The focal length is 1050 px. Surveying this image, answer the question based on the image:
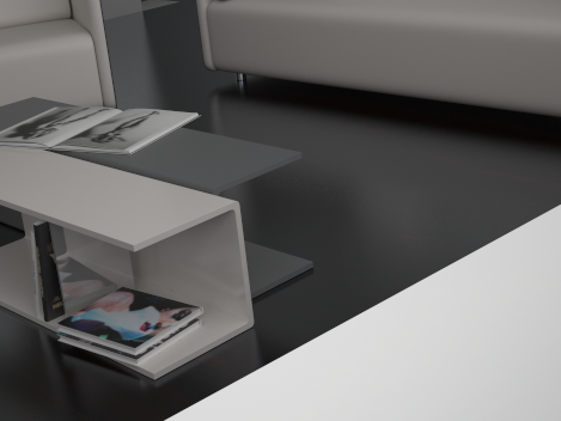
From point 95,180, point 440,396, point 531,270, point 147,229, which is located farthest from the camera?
point 95,180

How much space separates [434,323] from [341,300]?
2019 mm

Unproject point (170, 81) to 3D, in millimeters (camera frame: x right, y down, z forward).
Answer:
(-511, -598, 4855)

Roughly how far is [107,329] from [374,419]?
2.01 m

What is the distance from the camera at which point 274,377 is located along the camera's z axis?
1.64 ft

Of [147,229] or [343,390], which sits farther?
[147,229]

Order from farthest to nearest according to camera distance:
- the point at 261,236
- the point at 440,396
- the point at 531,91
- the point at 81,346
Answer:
the point at 531,91 > the point at 261,236 > the point at 81,346 > the point at 440,396

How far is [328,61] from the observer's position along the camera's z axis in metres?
4.16

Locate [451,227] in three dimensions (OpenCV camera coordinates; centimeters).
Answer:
(47, 5, 289)

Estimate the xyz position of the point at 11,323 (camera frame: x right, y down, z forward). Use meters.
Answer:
(-0.67, 0.28, 2.61)

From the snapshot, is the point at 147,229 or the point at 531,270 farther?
the point at 147,229

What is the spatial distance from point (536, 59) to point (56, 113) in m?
1.57

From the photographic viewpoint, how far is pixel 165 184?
8.21ft

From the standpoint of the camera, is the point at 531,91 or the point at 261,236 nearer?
the point at 261,236

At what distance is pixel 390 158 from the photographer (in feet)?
11.5

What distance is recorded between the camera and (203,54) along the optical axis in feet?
15.4

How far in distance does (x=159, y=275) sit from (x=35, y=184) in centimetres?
38

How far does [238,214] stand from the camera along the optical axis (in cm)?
236

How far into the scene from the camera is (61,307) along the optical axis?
2576 mm

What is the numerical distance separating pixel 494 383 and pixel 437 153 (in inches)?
120

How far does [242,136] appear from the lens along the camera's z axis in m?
3.90

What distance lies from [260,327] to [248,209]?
0.77 meters

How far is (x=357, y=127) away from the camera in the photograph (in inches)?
152
